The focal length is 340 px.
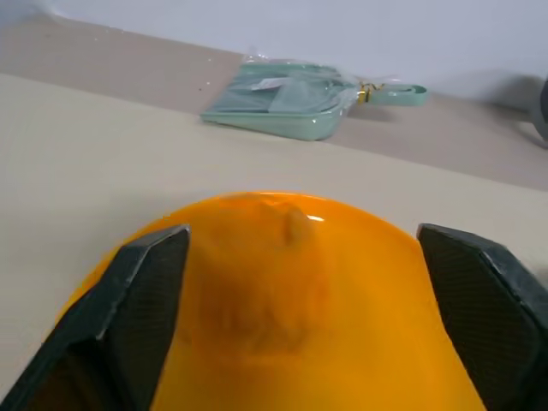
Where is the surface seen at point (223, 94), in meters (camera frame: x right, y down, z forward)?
(-0.050, -0.114, 0.339)

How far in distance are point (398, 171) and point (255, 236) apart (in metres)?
0.164

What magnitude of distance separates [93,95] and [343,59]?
0.292m

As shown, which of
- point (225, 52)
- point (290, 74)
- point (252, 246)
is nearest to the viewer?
point (252, 246)

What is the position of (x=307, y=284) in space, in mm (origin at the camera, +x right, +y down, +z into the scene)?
(17, 39, 169)

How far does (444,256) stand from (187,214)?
125 mm

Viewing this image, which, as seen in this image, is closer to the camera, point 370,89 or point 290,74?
point 370,89

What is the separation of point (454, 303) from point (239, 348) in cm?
9.4

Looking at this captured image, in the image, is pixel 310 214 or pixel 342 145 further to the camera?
pixel 342 145

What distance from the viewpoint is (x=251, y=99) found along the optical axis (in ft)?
1.081

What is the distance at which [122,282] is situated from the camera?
6.4 centimetres

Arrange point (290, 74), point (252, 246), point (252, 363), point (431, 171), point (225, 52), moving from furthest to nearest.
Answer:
point (225, 52)
point (290, 74)
point (431, 171)
point (252, 246)
point (252, 363)

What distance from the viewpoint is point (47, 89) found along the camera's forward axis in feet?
0.996

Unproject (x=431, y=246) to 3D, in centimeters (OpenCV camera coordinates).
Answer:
(4.4, 1.1, 9.4)

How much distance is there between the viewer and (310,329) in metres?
0.156

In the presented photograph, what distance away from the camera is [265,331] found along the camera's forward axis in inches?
5.92

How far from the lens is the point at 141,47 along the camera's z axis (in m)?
0.413

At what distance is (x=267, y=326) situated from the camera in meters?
0.152

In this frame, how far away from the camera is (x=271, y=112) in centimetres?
30.8

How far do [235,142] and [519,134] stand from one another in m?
0.331

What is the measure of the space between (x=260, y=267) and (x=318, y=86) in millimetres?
239

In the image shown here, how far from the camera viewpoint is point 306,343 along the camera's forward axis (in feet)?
0.496

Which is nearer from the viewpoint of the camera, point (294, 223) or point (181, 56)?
point (294, 223)
